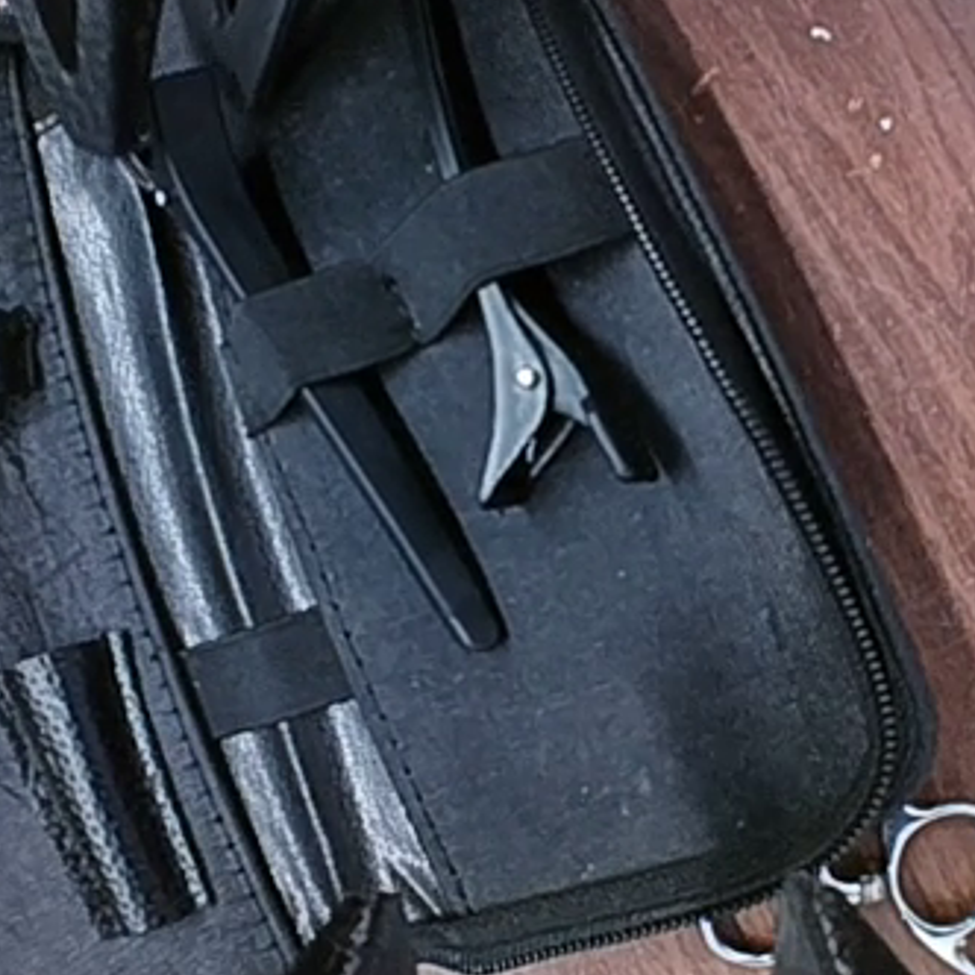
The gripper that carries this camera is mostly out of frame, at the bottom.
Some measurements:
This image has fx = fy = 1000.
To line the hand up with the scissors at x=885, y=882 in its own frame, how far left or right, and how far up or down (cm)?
5.3cm right, 5.3cm down.
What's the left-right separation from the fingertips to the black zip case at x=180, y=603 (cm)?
7.4cm left.
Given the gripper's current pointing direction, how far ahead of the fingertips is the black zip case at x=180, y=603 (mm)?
79mm.
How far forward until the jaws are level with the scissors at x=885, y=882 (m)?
0.048m.
